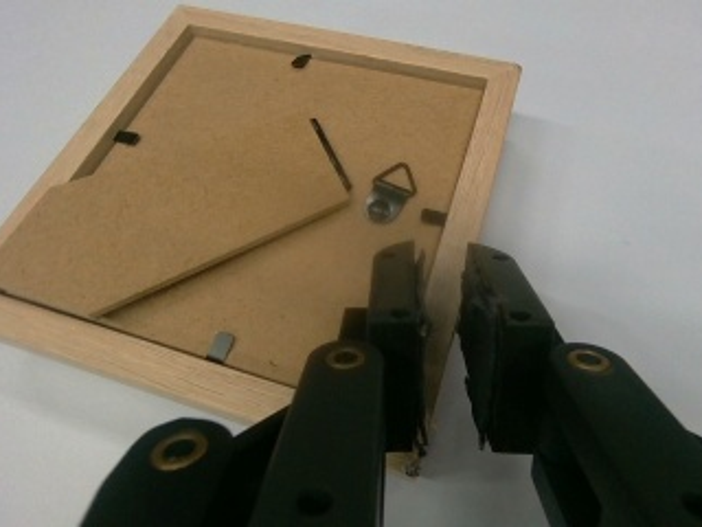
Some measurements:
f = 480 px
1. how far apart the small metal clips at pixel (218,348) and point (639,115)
165 mm
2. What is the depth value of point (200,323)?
111 mm
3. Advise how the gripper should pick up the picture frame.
Grip the frame firmly by one of its solid wooden edges, and avoid pulling on the backing or its small tabs.
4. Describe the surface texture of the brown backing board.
The board has a fine, speckled fibrous texture, like hardboard.
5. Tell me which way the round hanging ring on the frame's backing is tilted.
The hanging ring on the backing is triangular rather than round, and it tilts toward the upper right.
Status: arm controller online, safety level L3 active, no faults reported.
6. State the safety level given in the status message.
The active safety level is L3.
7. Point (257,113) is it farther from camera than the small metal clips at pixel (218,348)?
Yes
